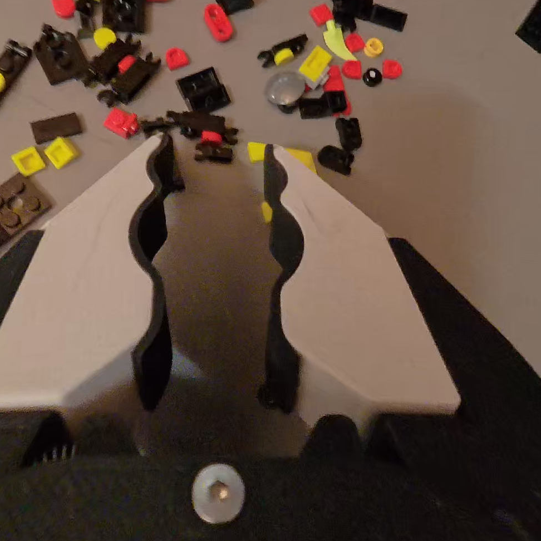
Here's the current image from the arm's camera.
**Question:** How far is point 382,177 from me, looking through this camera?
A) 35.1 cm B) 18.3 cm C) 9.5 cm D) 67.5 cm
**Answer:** B)

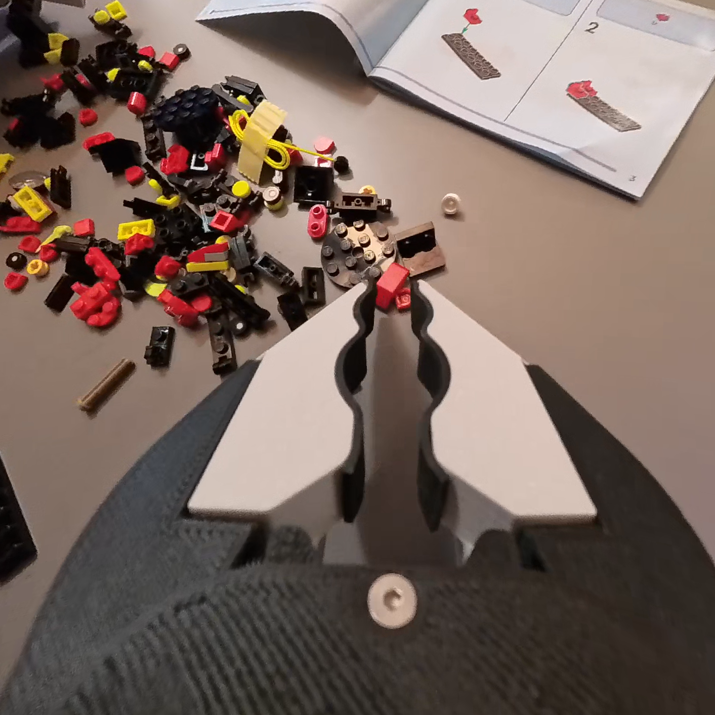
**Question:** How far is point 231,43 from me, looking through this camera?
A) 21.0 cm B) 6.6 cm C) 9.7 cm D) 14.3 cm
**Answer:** A)

